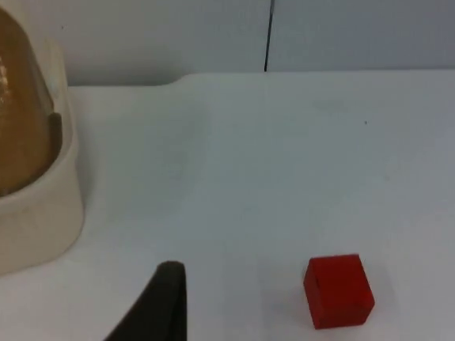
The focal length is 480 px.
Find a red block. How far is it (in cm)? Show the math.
Position in the image: (339, 290)
Endpoints: (305, 295), (370, 287)
Size in the image = sqrt((370 - 305)^2 + (295 - 287)^2) = 65 px
Real size: about 6.7 cm
Distance = focal length * real size / size in the image = 480 * 6.7 / 65 = 49.5 cm
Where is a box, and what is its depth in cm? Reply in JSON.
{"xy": [9, 214], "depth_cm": 43.8}
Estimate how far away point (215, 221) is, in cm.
56.7
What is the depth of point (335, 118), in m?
0.69
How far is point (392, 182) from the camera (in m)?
0.61
